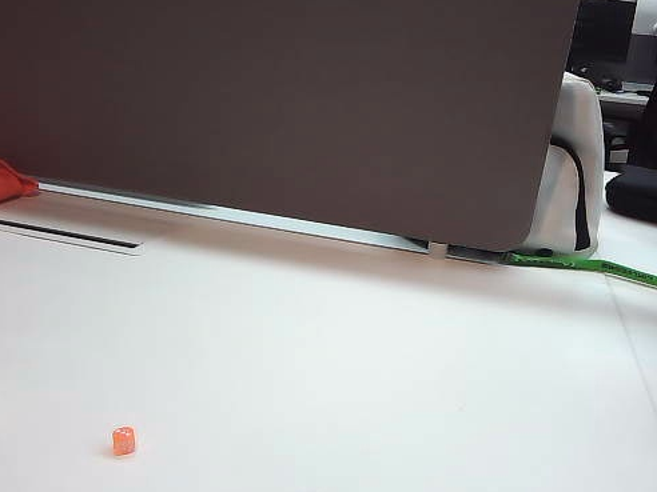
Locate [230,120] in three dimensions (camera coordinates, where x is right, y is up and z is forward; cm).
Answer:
(-11.4, 14.6, 72.7)

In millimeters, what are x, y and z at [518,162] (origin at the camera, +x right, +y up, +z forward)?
(206, 91, 650)

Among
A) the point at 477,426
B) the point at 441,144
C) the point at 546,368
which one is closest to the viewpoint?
the point at 477,426

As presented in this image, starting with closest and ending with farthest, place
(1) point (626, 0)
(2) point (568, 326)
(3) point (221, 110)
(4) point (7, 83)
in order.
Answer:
1. (2) point (568, 326)
2. (3) point (221, 110)
3. (4) point (7, 83)
4. (1) point (626, 0)

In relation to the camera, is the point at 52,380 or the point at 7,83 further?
the point at 7,83

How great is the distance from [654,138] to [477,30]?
2375 millimetres

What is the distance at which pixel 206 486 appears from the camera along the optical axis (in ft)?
1.140

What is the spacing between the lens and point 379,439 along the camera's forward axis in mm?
395

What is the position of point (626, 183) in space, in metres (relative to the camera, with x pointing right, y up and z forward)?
(0.478, 0.101, 0.955)

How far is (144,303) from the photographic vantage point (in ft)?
1.833

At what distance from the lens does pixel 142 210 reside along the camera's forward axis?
80.4 centimetres

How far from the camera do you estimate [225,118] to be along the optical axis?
2.384ft

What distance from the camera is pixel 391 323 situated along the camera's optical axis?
55.2 cm

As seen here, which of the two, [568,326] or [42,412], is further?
[568,326]

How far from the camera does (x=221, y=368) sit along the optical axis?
46.5 cm

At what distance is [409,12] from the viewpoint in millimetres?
627

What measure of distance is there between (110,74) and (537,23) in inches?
19.15

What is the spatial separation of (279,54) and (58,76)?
0.287 m

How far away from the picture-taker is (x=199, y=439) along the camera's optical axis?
1.266 feet

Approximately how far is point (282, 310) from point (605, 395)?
286 millimetres

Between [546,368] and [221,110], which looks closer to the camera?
[546,368]

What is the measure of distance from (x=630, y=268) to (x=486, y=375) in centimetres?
32.5

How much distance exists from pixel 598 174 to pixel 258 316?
453mm
